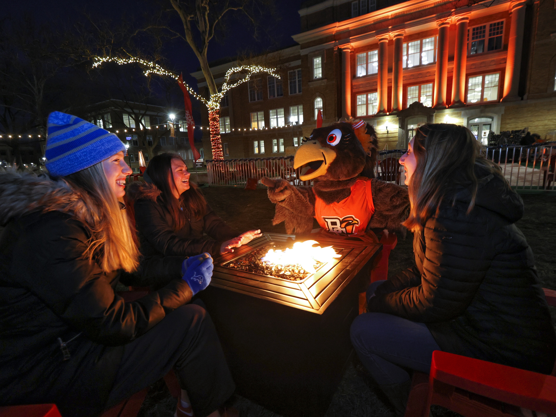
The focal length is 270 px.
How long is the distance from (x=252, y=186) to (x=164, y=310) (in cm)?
1091

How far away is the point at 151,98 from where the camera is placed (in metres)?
35.4

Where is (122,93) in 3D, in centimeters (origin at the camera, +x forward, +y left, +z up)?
(2736, 1511, 1132)

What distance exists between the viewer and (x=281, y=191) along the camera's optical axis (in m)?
3.17

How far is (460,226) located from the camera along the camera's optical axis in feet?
4.42

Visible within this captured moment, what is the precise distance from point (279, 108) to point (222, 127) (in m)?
8.60

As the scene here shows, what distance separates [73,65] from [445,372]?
2052 cm

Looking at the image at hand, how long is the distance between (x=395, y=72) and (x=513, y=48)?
7.19 metres

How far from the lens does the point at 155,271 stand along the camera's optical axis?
224cm

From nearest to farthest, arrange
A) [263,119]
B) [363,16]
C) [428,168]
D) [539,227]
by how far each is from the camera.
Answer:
[428,168], [539,227], [363,16], [263,119]

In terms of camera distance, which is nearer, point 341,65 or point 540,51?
point 540,51

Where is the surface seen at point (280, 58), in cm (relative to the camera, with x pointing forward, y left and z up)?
(2084, -22, 1154)

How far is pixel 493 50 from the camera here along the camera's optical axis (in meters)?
18.1

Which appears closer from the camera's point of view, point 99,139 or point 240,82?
point 99,139

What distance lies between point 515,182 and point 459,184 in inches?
427

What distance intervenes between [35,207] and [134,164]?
44.3 meters

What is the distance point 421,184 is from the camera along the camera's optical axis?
1.61 m

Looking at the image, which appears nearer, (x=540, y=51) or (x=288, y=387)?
(x=288, y=387)

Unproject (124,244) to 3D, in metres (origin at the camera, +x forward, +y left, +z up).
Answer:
(1.70, 0.93, -0.22)

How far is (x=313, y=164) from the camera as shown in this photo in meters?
3.16

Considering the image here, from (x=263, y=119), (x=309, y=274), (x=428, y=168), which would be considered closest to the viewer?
(x=428, y=168)

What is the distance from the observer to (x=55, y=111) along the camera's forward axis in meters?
1.51

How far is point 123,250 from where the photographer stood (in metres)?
1.67
